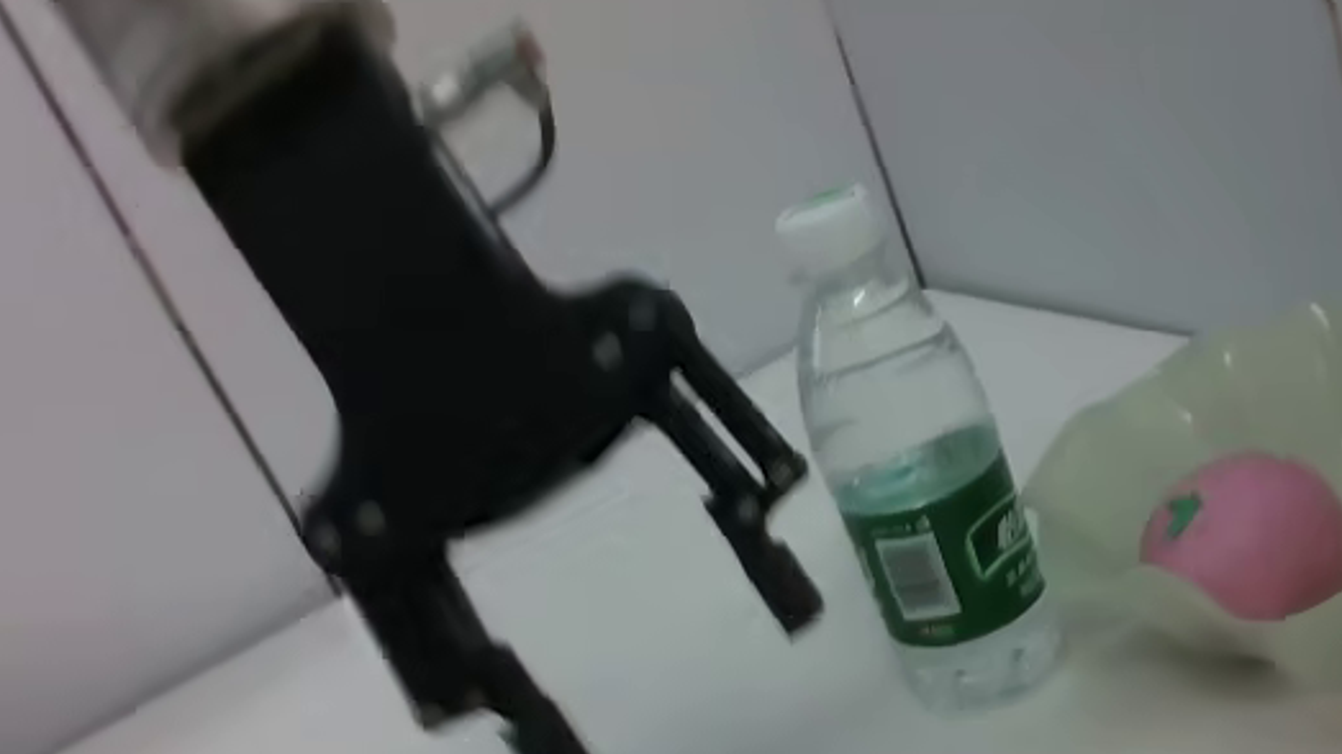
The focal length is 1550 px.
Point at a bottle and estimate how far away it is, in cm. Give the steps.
Position in the image: (899, 419)
Opposite edges: (806, 202), (1013, 697)
Apparent size = sqrt((1013 - 806)**2 + (697 - 202)**2) = 537 px
Real size ~ 18.1 cm
Depth = focal length * real size / apparent size = 1550 * 18.1 / 537 = 52.2 cm
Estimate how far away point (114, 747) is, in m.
0.799
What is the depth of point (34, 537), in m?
0.796
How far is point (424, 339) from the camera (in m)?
0.342
